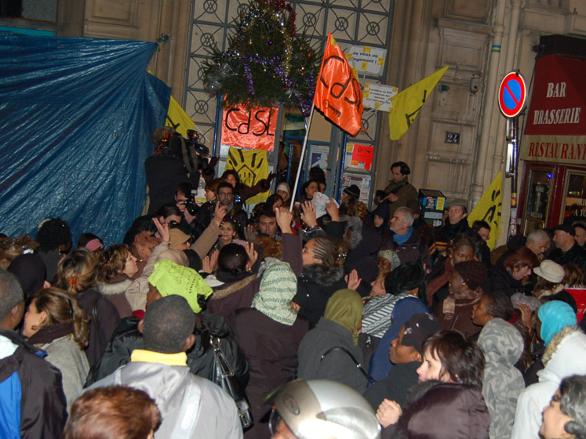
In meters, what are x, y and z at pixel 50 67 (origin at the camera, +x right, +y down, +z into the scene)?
(-3.37, -2.13, 9.31)

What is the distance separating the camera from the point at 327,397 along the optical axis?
2.12m

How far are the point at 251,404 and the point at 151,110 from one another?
22.6 feet

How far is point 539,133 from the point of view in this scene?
12.1 m

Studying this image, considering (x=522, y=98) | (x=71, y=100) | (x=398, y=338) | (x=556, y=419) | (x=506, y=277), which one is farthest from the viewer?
(x=522, y=98)

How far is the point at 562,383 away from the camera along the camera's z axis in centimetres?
264

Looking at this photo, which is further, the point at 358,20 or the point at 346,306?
the point at 358,20

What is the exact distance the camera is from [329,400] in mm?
2107

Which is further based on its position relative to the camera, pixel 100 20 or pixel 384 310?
pixel 100 20

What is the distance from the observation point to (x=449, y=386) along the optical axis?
8.32 feet

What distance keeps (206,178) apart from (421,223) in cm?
328

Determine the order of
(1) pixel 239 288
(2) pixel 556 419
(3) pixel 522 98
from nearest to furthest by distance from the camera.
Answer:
(2) pixel 556 419 → (1) pixel 239 288 → (3) pixel 522 98

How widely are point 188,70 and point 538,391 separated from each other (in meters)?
9.82

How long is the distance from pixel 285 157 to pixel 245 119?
51.9 inches

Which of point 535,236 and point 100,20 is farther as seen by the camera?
point 100,20

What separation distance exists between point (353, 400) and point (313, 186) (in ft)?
24.0

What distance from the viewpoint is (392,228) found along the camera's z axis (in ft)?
25.2

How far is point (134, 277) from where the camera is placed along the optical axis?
530cm

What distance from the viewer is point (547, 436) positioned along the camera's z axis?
261 cm

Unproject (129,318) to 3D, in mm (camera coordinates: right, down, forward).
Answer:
(-900, 550, 3642)

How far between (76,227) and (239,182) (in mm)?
2425

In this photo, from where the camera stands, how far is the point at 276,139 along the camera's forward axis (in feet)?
38.8

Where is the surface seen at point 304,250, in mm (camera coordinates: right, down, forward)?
(94, 243, 5089)
